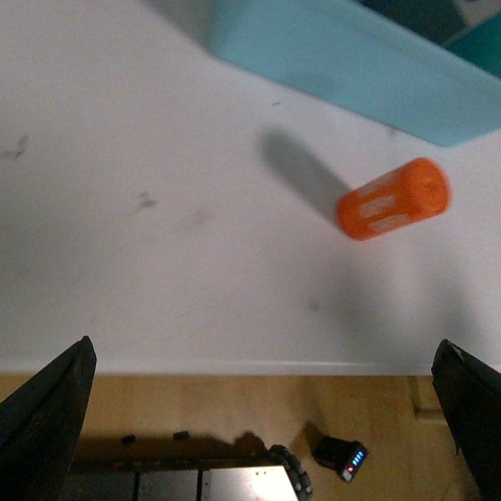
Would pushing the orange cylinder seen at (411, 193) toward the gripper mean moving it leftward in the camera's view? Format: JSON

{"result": "yes"}

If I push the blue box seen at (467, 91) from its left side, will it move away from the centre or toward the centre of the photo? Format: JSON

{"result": "away from the centre"}

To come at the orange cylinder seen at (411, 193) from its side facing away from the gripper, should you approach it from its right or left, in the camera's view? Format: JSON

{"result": "right"}

